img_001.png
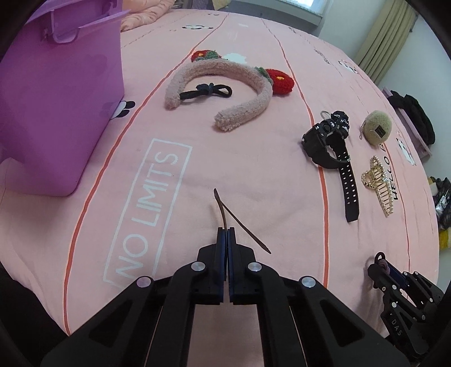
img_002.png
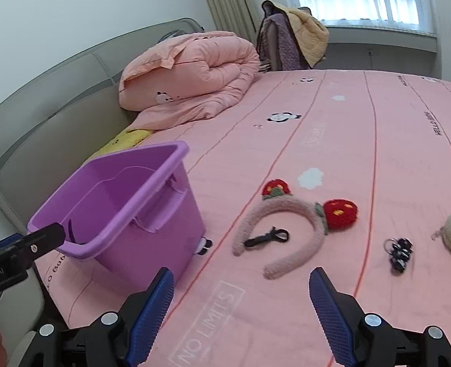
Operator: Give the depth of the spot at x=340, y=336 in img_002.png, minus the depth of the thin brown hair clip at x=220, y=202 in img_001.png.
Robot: -0.094 metres
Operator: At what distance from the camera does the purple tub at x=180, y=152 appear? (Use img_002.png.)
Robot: 0.356 metres
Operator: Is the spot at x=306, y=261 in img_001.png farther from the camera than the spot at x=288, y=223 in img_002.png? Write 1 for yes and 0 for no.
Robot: 0
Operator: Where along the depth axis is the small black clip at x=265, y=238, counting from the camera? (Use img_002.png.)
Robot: 0.381 metres
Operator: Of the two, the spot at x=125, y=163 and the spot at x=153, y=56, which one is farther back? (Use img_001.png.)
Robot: the spot at x=153, y=56
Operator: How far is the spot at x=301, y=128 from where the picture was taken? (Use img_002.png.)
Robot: 0.710 metres
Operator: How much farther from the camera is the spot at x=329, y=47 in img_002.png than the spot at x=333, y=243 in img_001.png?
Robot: 2.062 metres
